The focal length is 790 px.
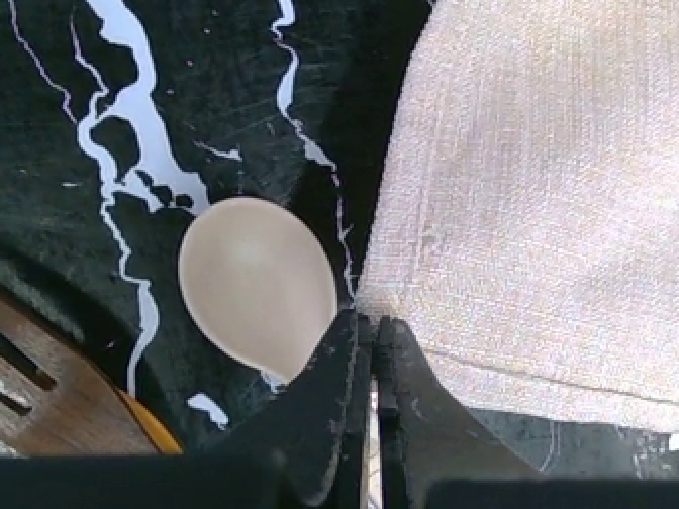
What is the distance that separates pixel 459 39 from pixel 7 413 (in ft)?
0.425

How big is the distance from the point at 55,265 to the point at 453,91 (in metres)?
0.102

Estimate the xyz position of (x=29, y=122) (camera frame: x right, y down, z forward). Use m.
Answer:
(-0.070, -0.030, 0.182)

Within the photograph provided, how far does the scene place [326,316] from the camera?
0.192 metres

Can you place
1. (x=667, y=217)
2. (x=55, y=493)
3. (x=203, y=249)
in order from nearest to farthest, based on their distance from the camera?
1. (x=55, y=493)
2. (x=203, y=249)
3. (x=667, y=217)

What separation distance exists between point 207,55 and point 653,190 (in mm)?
118

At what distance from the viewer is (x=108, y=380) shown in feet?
0.572

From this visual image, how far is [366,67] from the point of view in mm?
196

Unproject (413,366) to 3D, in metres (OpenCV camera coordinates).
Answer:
(0.011, 0.017, 0.121)

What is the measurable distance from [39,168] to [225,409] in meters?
0.072

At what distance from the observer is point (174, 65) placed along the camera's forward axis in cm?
18.7

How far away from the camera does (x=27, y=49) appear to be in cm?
18.1

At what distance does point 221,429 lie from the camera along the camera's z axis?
3.64 inches

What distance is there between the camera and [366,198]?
200 mm

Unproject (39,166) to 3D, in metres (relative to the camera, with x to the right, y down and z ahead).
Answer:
(-0.068, -0.020, 0.184)

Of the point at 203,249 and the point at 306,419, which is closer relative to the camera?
the point at 306,419

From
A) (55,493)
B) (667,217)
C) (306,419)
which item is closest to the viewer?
(55,493)

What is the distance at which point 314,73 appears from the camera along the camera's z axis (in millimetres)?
194

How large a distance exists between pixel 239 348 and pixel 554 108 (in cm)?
9.7

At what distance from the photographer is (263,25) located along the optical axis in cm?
19.0

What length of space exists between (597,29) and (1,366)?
158mm

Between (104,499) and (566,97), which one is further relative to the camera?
(566,97)

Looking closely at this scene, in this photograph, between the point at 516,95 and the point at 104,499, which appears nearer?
the point at 104,499
